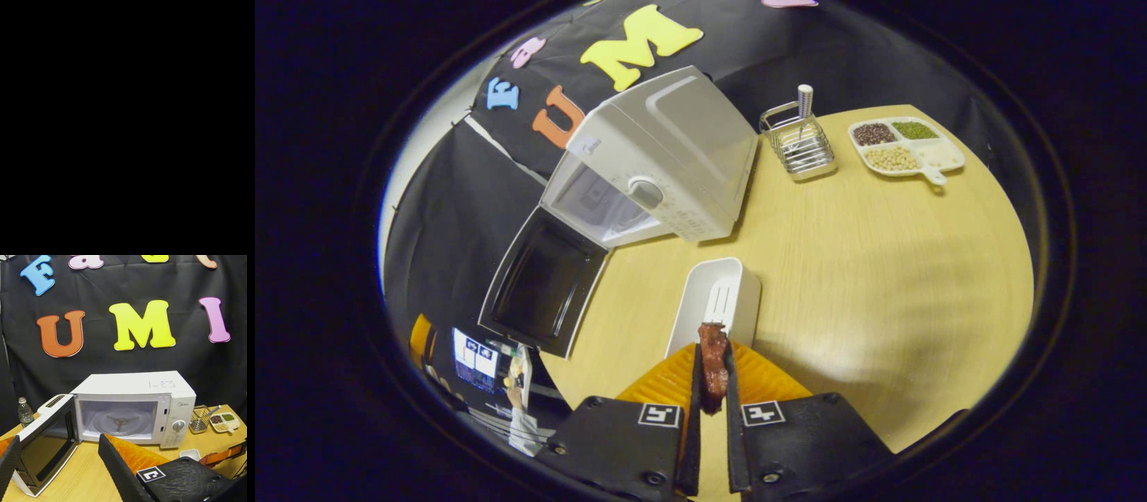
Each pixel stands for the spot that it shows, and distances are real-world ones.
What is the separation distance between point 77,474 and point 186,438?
40.6cm

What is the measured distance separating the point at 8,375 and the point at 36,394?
0.773ft

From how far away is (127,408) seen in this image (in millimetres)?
711

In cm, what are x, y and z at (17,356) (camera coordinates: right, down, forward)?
(-64.5, -14.9, 81.8)

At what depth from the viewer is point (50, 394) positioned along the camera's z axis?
2.941 ft

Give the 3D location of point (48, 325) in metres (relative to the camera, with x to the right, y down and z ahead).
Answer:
(-0.416, -0.355, 0.798)

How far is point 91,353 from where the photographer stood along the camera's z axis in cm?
85.2

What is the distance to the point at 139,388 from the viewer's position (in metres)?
0.499

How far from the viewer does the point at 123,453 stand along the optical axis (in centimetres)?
11.8

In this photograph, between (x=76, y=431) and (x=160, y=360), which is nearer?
(x=76, y=431)

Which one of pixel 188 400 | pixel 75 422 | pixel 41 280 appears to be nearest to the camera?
pixel 188 400

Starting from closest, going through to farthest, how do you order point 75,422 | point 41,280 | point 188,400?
point 188,400 → point 75,422 → point 41,280

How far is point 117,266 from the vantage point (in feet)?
2.362

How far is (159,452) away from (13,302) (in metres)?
1.177

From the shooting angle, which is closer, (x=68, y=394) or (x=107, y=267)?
(x=68, y=394)

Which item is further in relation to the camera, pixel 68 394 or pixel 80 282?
pixel 80 282

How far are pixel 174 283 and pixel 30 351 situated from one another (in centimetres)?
98.1

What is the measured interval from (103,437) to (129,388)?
0.362 meters

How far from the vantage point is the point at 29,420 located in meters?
0.505

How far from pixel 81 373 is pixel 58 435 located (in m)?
0.519

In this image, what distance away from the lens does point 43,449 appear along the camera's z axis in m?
0.327

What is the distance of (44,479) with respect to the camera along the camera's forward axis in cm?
31.0

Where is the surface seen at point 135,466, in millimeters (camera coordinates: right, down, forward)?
(14, 68, 98)
